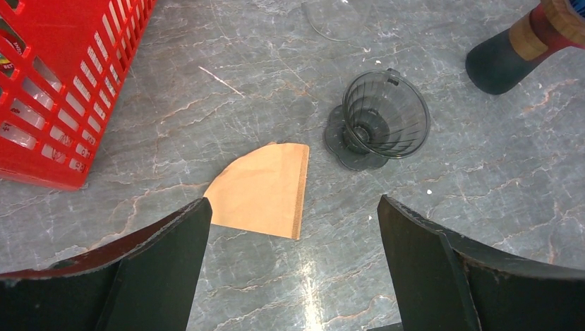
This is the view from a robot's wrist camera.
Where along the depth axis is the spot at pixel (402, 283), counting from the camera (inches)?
about 4.6 in

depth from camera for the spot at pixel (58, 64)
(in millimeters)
about 212 mm

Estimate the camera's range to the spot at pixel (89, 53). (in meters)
about 0.253 m

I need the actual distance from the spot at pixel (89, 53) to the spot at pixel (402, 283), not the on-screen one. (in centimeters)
about 28.6 cm

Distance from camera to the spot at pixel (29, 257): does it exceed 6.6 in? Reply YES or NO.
YES

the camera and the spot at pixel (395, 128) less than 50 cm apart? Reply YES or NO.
YES

